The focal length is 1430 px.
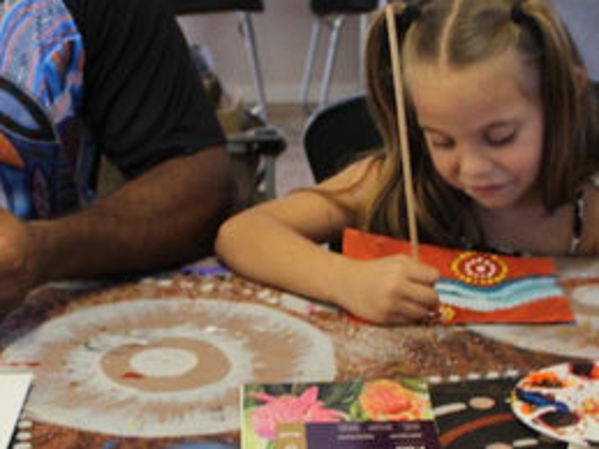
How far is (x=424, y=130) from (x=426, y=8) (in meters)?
0.16

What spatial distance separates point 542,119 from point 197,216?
0.45m

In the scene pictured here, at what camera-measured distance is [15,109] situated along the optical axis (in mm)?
1816

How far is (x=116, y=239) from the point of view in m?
1.61

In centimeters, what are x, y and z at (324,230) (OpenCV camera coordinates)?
(3, 1, 175)

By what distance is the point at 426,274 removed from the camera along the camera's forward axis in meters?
1.46

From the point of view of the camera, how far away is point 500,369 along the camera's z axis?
1.33 meters

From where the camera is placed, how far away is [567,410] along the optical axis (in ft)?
3.98

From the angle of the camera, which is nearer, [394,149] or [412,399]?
[412,399]

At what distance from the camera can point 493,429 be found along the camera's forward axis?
1.20 meters

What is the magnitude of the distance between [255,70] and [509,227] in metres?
3.58

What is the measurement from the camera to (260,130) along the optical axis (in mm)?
2443

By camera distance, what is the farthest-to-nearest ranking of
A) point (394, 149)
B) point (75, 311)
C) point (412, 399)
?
point (394, 149)
point (75, 311)
point (412, 399)

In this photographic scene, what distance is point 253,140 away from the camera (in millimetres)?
2350

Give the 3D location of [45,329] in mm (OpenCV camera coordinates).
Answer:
(-256, 106, 1424)

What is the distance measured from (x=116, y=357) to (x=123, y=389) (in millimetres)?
79

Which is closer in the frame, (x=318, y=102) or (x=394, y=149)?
(x=394, y=149)

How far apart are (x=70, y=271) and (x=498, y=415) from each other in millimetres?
548

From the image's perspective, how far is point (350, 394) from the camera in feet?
4.09

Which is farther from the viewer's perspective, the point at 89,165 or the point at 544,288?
the point at 89,165

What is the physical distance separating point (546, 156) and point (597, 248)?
141 mm

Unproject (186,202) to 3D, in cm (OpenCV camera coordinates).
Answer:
(-14, -3, 178)

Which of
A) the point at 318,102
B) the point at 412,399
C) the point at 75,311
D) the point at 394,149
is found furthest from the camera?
the point at 318,102
